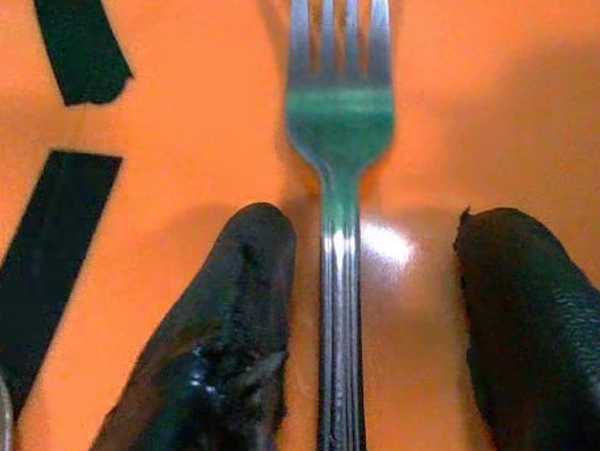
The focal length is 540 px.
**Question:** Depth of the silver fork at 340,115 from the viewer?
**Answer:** 11.9 centimetres

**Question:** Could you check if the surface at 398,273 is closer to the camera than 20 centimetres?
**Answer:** yes

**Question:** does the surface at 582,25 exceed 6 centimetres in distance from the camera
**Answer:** yes

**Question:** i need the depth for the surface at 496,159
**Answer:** 11.2 centimetres

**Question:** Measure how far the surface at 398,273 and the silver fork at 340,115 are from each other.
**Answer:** 3.9 centimetres

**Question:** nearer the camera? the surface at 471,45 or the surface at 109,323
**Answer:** the surface at 109,323

